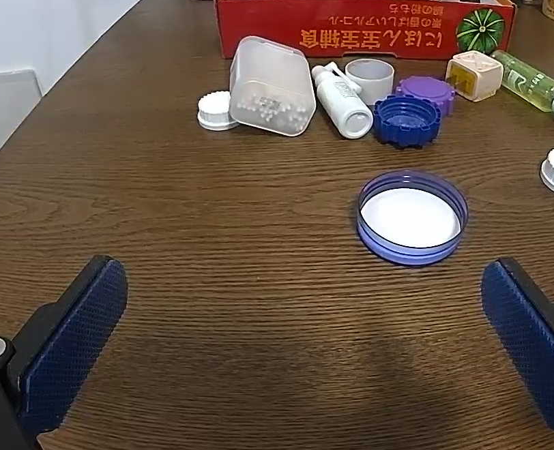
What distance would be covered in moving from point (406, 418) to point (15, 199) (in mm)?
301

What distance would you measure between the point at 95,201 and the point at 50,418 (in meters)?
0.233

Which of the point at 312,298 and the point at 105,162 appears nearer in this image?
the point at 312,298

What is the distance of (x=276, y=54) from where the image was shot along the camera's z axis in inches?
12.73

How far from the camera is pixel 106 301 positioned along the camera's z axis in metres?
0.100

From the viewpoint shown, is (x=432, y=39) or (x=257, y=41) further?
(x=432, y=39)

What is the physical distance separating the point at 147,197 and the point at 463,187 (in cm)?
21.8

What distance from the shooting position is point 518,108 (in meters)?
0.335

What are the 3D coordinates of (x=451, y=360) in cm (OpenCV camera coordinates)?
(8.2, 7.0, 18.7)

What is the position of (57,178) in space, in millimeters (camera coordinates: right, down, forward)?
(-173, -29, 299)

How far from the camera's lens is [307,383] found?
0.188 meters

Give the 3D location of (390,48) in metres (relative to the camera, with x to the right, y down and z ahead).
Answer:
(0.120, -0.183, 0.402)

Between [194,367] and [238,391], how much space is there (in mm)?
25

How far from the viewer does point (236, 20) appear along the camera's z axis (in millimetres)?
391

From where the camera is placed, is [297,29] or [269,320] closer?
[269,320]

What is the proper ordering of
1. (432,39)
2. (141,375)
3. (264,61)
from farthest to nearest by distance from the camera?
(432,39) → (264,61) → (141,375)

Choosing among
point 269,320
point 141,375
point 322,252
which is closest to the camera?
point 141,375

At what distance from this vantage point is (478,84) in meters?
0.329

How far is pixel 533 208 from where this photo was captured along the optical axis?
9.74 inches

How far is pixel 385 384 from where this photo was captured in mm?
183

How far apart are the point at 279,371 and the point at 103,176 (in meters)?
0.197

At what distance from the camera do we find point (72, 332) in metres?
0.082

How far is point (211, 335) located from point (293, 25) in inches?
12.63
